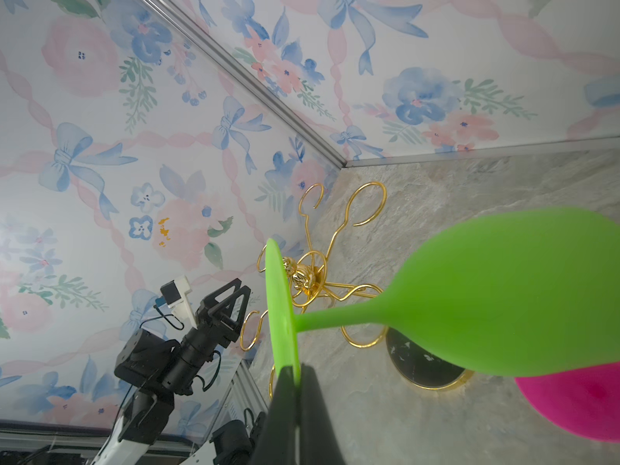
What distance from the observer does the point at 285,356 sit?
97mm

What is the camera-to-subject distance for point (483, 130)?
0.524m

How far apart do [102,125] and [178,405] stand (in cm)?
76.8

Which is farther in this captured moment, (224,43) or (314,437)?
(224,43)

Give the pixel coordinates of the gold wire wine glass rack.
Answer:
(307,277)

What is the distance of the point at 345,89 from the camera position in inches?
24.04

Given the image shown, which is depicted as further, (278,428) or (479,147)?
(479,147)

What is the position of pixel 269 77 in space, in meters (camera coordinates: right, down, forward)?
(-0.115, -0.397, 0.708)

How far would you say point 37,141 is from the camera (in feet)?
1.704

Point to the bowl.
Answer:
(528, 290)

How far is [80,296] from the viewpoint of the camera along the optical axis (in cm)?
60.2

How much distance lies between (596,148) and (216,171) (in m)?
0.771

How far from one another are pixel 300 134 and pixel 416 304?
817 millimetres

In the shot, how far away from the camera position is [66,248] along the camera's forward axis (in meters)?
0.571

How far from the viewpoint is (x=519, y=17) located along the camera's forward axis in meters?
0.342

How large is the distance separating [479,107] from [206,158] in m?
0.641

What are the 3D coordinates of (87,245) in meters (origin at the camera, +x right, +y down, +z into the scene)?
(-0.530, 0.029, 0.593)

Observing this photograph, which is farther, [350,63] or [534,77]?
[350,63]

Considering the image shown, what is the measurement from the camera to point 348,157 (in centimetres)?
91.3
